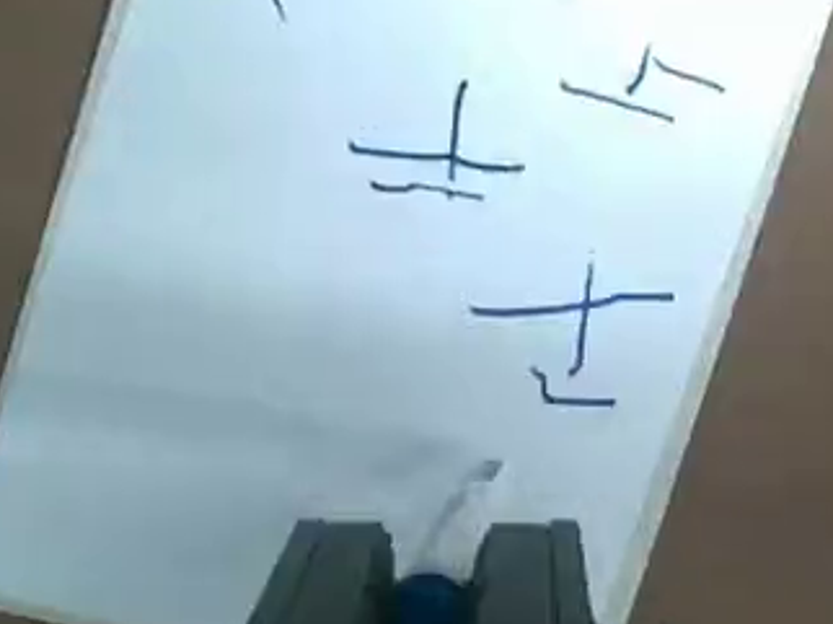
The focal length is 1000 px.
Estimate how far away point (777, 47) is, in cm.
33.8
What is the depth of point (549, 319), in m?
0.336
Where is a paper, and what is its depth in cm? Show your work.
Position in the image: (433, 130)
Edges: (83, 114), (721, 328)
Apparent span = √((721 - 83)² + (328 - 114)²) = 673 px
Real span ≈ 21.8 cm
Depth = focal length × real span / apparent span = 1000 × 21.8 / 673 = 32.4 cm
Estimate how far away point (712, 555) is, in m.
0.357
